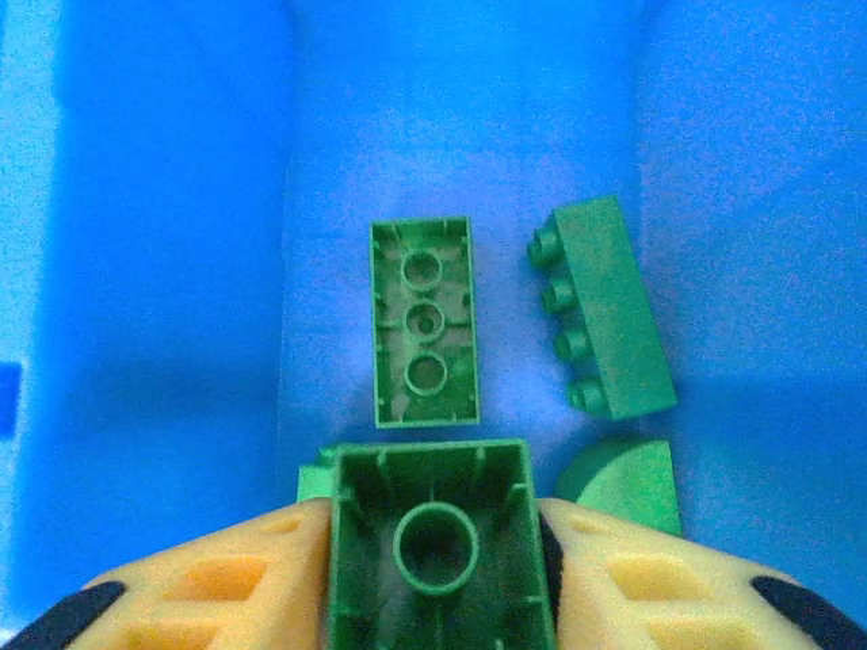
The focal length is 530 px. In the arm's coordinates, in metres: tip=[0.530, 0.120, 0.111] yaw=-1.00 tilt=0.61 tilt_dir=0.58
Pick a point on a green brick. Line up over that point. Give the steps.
Green brick: pixel (438, 565)
Where the gripper would land: (435, 527)
Offset right in the picture ~ 0.000 m
Offset up in the picture ~ -0.009 m
Picture right, in the arm's axes = (cos(yaw), sin(yaw)) = (cos(-1.00), sin(-1.00)) = (0.540, -0.841)
Picture up, in the arm's axes = (-sin(yaw), cos(yaw)) = (0.841, 0.540)
Move = offset right * picture right + offset up * picture up = 0.000 * (0.540, -0.841) + (-0.009) * (0.841, 0.540) = (-0.008, -0.005) m
Target = tip + move = (0.530, 0.120) + (-0.008, -0.005) = (0.522, 0.115) m
Length of the move = sqrt((-0.008)**2 + (-0.005)**2) = 0.009 m
Lined up before the move (within 0.02 m)? 0.009 < 0.02, so yes
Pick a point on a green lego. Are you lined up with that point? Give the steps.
Green lego: pixel (598, 297)
Where the gripper would land: (435, 527)
Offset right in the picture ~ 0.047 m
Offset up in the picture ~ 0.051 m
Picture right, in the arm's axes = (cos(yaw), sin(yaw)) = (cos(-1.00), sin(-1.00)) = (0.540, -0.841)
Picture up, in the arm's axes = (-sin(yaw), cos(yaw)) = (0.841, 0.540)
Move = offset right * picture right + offset up * picture up = 0.047 * (0.540, -0.841) + 0.051 * (0.841, 0.540) = (0.068, -0.012) m
Target = tip + move = (0.530, 0.120) + (0.068, -0.012) = (0.598, 0.108) m
Length of the move = sqrt(0.068**2 + (-0.012)**2) = 0.069 m
Lined up (within 0.02 m)? 0.069 >= 0.02, so no
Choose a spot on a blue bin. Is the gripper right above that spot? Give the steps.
Blue bin: pixel (203, 155)
Where the gripper would land: (435, 527)
Offset right in the picture ~ -0.055 m
Offset up in the picture ~ 0.081 m
Picture right, in the arm's axes = (cos(yaw), sin(yaw)) = (cos(-1.00), sin(-1.00)) = (0.540, -0.841)
Picture up, in the arm's axes = (-sin(yaw), cos(yaw)) = (0.841, 0.540)
Move = offset right * picture right + offset up * picture up = -0.055 * (0.540, -0.841) + 0.081 * (0.841, 0.540) = (0.038, 0.090) m
Target = tip + move = (0.530, 0.120) + (0.038, 0.090) = (0.568, 0.210) m
Length of the move = sqrt(0.038**2 + 0.090**2) = 0.098 m
Lined up (within 0.02 m)? 0.098 >= 0.02, so no
